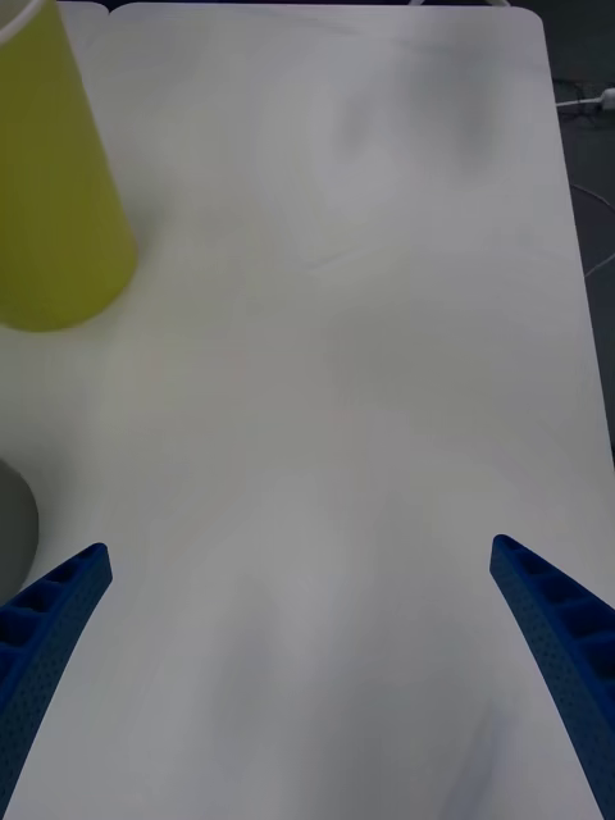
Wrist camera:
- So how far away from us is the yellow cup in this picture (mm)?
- 396 millimetres
